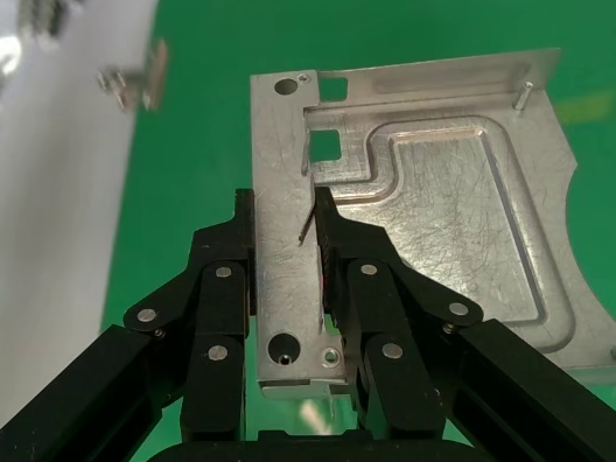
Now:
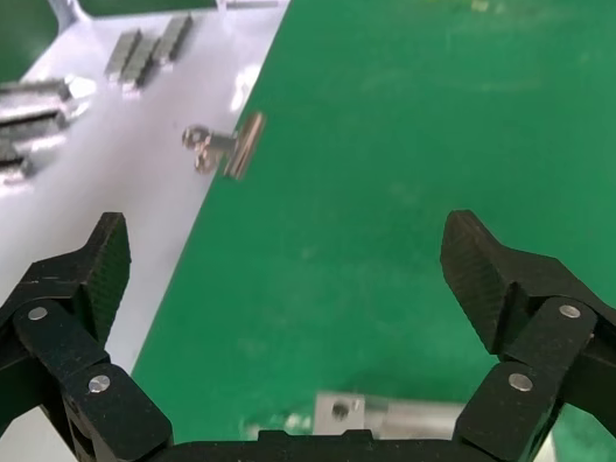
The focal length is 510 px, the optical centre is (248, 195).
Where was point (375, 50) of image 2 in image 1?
out of view
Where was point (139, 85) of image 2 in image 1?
[53, 34]
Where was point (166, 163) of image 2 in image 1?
[99, 106]
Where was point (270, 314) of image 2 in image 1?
hidden
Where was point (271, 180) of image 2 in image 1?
[188, 102]
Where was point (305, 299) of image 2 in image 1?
hidden
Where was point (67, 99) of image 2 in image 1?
out of view
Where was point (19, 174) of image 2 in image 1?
out of view
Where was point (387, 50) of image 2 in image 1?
out of view
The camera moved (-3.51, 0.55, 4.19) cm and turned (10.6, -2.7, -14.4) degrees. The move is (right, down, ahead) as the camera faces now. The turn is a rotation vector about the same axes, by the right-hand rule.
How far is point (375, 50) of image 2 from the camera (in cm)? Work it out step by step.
Same point in image 1: out of view, so can't triangulate
Depth by eye: about 45.0 cm
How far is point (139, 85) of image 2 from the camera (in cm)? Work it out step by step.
Same point in image 1: (53, 34)
Lens distortion: small
Corrected for the turn = (53, 34) rotated by (-10.6, 2.7, 14.4) degrees = (120, 97)
Parallax in x = 120 - 139 = -19 px
Pixels from centre = 120 - 248 = -128 px
Depth = (focal length * move right - pixels from centre * move ahead) / parallax = (510 * (-3.51) - (-128) * 4.19) / (-19) = (-1790.1 - (-536.32)) / (-19) = -1253.78 / (-19) = 66.0 cm
